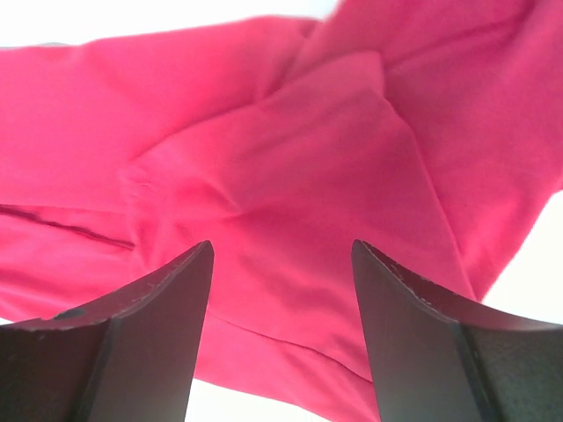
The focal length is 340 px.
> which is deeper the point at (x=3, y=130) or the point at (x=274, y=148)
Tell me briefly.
That's the point at (x=3, y=130).
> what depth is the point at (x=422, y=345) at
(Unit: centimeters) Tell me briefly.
It's about 8 centimeters away.
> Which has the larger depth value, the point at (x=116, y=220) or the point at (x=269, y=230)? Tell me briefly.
The farther one is the point at (x=116, y=220).
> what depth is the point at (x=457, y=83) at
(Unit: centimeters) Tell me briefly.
Roughly 14 centimeters.
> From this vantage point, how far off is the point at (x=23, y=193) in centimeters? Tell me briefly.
Roughly 23 centimeters from the viewpoint.
